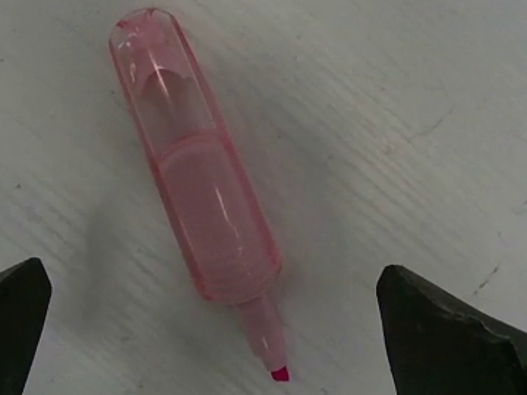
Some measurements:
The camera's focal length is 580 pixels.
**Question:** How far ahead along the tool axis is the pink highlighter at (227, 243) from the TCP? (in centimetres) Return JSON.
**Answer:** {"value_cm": 1.5}

